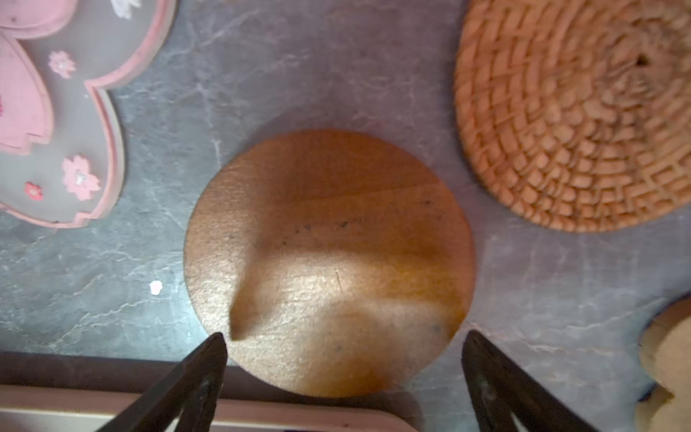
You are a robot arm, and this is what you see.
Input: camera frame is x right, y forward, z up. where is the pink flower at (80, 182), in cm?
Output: (-9.8, 9.1, 1.0)
